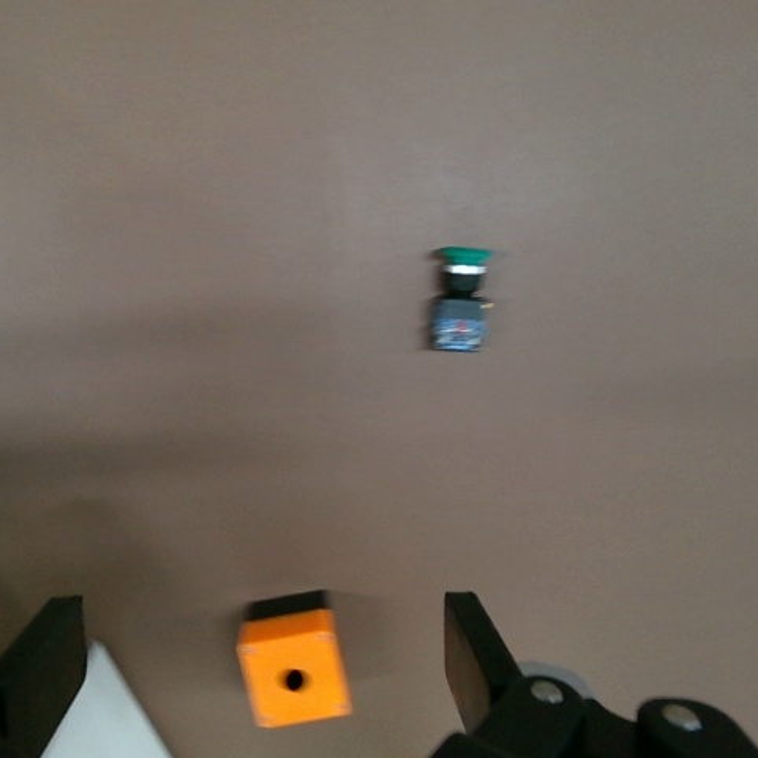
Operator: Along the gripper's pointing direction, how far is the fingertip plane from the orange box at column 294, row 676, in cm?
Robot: 30.9cm
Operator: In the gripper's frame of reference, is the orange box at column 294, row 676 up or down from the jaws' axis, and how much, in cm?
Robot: 21.8cm down
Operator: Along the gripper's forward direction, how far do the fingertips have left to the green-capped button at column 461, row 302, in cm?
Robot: 31.0cm
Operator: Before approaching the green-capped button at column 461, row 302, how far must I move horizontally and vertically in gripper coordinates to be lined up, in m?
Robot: 0.132m right and 0.084m up
